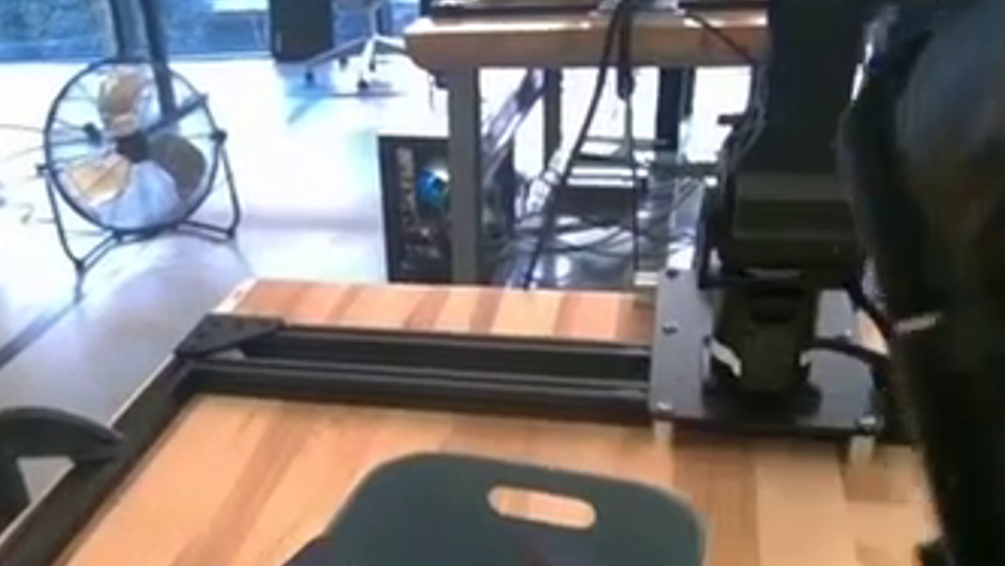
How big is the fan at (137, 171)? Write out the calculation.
Physical span: about 66.1 cm
Endpoints: (112, 61), (152, 236)
Span in the image = sqrt((152 - 112)^2 + (236 - 61)^2) = 180 px
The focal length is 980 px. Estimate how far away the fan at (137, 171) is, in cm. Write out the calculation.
Depth = focal length * physical span / span in the image = 980 * 66.1 / 180 = 359.9 cm
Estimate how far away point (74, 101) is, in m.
3.509
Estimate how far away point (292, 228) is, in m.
3.392
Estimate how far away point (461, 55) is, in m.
1.771
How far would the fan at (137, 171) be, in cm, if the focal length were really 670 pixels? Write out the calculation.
Depth = focal length * physical span / span in the image = 670 * 66.1 / 180 = 246.0 cm
